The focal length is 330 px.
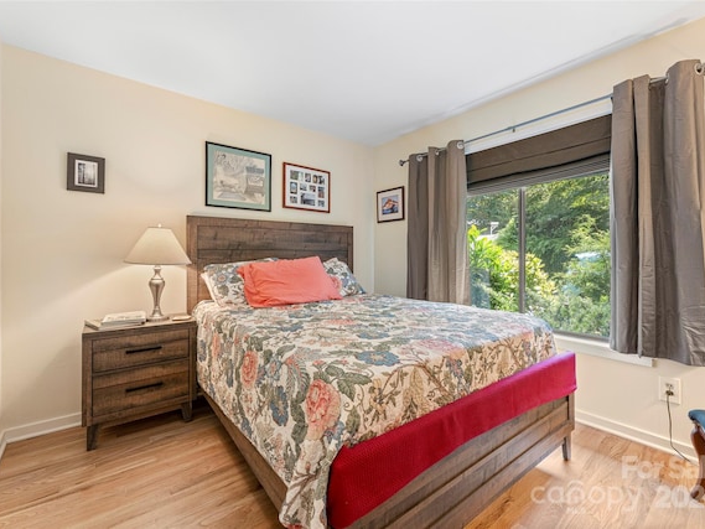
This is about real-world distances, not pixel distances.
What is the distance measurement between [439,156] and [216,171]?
1901 mm

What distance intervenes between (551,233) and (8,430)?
12.2ft

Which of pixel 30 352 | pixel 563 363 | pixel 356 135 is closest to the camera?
pixel 563 363

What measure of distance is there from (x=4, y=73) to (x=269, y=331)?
2248 mm

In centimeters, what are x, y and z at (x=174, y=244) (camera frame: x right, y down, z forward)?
(-117, -13, 219)

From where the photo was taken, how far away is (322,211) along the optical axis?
3.39 metres

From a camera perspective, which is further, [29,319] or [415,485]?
[29,319]

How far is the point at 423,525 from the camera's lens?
111 cm

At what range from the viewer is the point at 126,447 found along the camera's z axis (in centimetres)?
190

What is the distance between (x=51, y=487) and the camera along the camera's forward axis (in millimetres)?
1570

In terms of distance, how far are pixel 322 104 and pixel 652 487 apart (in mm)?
3128

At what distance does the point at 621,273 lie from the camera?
1.91 m

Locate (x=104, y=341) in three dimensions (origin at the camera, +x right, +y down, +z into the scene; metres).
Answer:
(-1.39, 0.43, 1.88)

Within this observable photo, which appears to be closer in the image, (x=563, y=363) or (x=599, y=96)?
(x=563, y=363)

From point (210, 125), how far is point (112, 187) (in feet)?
2.86

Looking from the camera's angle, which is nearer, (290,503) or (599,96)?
(290,503)

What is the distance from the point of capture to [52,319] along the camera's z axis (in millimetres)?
2120

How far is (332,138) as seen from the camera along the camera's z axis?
3461mm

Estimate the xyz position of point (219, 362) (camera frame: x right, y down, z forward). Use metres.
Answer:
(-0.71, 0.53, 1.80)

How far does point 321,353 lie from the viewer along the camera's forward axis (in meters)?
1.19

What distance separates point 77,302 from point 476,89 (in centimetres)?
317

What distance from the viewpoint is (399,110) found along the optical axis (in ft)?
9.44

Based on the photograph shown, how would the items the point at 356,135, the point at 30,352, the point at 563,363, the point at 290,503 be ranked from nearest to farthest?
1. the point at 290,503
2. the point at 563,363
3. the point at 30,352
4. the point at 356,135
